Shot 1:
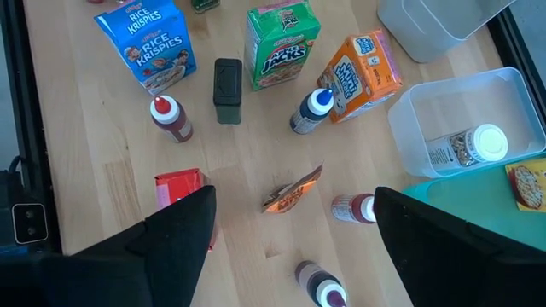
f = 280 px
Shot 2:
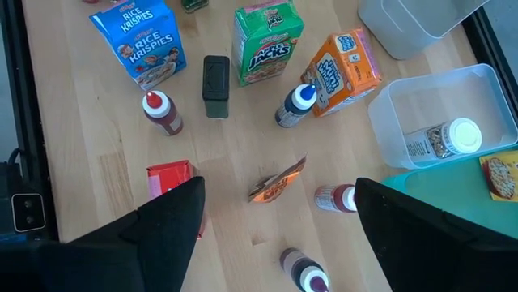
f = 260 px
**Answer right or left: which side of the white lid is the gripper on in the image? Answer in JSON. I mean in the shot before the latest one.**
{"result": "left"}

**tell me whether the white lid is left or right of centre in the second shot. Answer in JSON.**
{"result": "right"}

